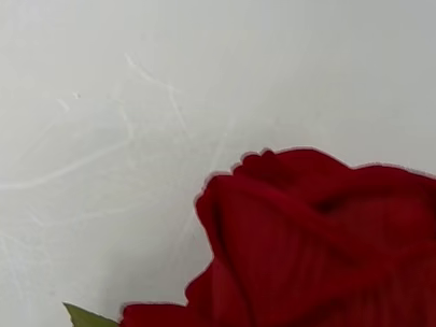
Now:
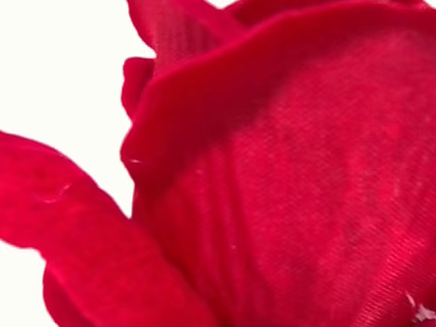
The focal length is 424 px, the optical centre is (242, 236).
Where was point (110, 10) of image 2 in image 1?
out of view
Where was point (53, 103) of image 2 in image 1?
out of view
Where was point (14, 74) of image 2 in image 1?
out of view
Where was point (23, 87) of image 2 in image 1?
out of view
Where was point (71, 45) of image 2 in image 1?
out of view
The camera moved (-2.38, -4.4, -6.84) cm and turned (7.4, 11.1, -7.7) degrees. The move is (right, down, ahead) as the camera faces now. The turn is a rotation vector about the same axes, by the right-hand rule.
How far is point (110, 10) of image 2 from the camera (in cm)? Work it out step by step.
Same point in image 1: out of view, so can't triangulate
Depth by eye ≈ 21.9 cm
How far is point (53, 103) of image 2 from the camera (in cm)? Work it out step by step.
Same point in image 1: out of view, so can't triangulate
Depth by eye ≈ 20.5 cm
